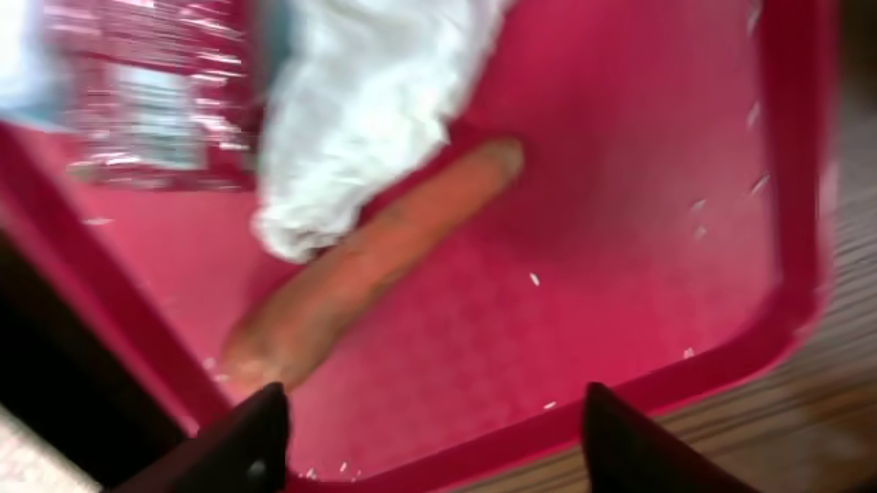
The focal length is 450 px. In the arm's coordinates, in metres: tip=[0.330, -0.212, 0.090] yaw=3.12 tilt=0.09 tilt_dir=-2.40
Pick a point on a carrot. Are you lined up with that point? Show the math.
Carrot: pixel (370, 260)
Going straight down, the gripper lands at: (423, 257)
Offset right in the image ≈ -0.019 m
Offset up in the image ≈ 0.002 m
Image right, in the arm's axes = (cos(yaw), sin(yaw)) = (cos(3.12), sin(3.12)) = (-1.000, 0.022)
Image up, in the arm's axes = (-sin(yaw), cos(yaw)) = (-0.022, -1.000)
Move = offset right * image right + offset up * image up = -0.019 * (-1.000, 0.022) + 0.002 * (-0.022, -1.000) = (0.019, -0.002) m
Goal = tip + move = (0.330, -0.212) + (0.019, -0.002) = (0.349, -0.214) m
Distance to move = sqrt(0.019^2 + (-0.002)^2) = 0.019 m
Lined up (within 0.02 m)? 0.019 < 0.02, so yes
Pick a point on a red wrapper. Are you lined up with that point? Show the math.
Red wrapper: pixel (151, 95)
Going straight down, the gripper lands at: (423, 257)
Offset right in the image ≈ -0.075 m
Offset up in the image ≈ 0.059 m
Image right, in the arm's axes = (cos(yaw), sin(yaw)) = (cos(3.12), sin(3.12)) = (-1.000, 0.022)
Image up, in the arm's axes = (-sin(yaw), cos(yaw)) = (-0.022, -1.000)
Move = offset right * image right + offset up * image up = -0.075 * (-1.000, 0.022) + 0.059 * (-0.022, -1.000) = (0.074, -0.061) m
Goal = tip + move = (0.330, -0.212) + (0.074, -0.061) = (0.404, -0.273) m
Distance to move = sqrt(0.074^2 + (-0.061)^2) = 0.096 m
Lined up (within 0.02 m)? 0.096 >= 0.02, so no
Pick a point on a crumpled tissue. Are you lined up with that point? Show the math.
Crumpled tissue: pixel (370, 111)
Going straight down, the gripper lands at: (423, 257)
Offset right in the image ≈ -0.017 m
Offset up in the image ≈ 0.054 m
Image right, in the arm's axes = (cos(yaw), sin(yaw)) = (cos(3.12), sin(3.12)) = (-1.000, 0.022)
Image up, in the arm's axes = (-sin(yaw), cos(yaw)) = (-0.022, -1.000)
Move = offset right * image right + offset up * image up = -0.017 * (-1.000, 0.022) + 0.054 * (-0.022, -1.000) = (0.016, -0.054) m
Goal = tip + move = (0.330, -0.212) + (0.016, -0.054) = (0.346, -0.266) m
Distance to move = sqrt(0.016^2 + (-0.054)^2) = 0.056 m
Lined up (within 0.02 m)? 0.056 >= 0.02, so no
